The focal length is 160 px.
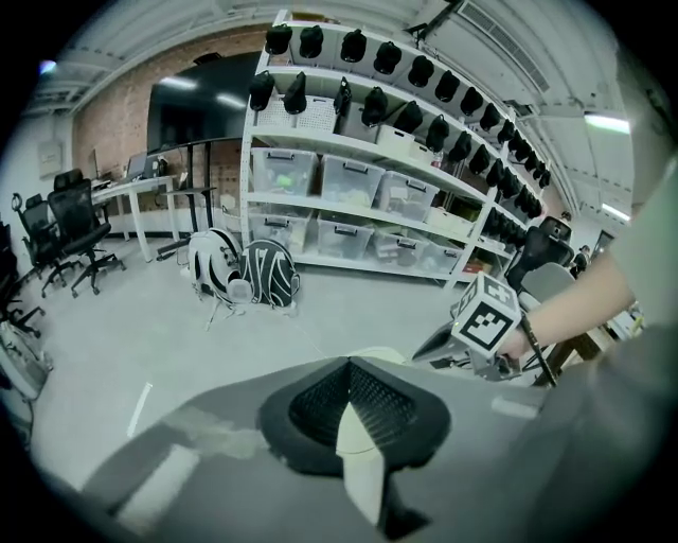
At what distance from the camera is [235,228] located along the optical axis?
117.8cm

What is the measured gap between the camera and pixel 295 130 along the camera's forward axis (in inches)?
29.56

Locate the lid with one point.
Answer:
(377, 352)

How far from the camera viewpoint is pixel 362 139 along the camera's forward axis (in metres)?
0.839

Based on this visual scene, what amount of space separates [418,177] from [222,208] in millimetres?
1834

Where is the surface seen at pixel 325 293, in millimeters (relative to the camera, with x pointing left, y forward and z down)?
(128, 1198, 145)

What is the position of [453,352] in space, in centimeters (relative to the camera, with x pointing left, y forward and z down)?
(-16.1, 19.1, 11.4)

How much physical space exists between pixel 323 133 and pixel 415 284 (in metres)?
1.507

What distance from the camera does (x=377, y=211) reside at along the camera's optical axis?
1.116m

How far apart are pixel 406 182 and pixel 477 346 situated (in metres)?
1.164

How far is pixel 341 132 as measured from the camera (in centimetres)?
81.3

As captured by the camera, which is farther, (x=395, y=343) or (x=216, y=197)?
(x=216, y=197)

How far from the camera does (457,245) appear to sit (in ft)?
4.721

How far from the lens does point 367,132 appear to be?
0.811m

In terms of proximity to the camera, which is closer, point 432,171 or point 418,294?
point 432,171

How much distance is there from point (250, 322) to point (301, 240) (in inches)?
27.10

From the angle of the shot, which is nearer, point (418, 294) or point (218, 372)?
point (218, 372)

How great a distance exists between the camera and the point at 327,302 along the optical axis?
3.672 ft
